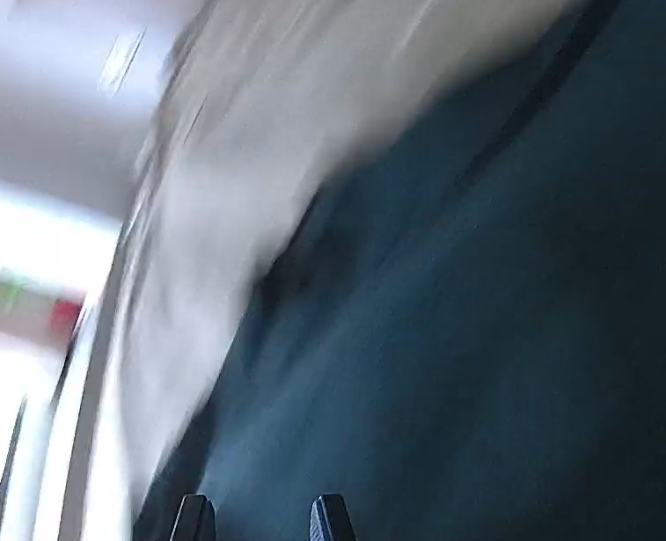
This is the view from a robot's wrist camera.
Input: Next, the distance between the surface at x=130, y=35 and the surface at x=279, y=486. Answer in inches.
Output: around 75.8 inches
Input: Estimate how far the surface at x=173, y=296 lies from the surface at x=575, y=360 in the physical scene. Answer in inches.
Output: around 17.8 inches
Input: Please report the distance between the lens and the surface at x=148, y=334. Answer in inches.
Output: around 22.6 inches
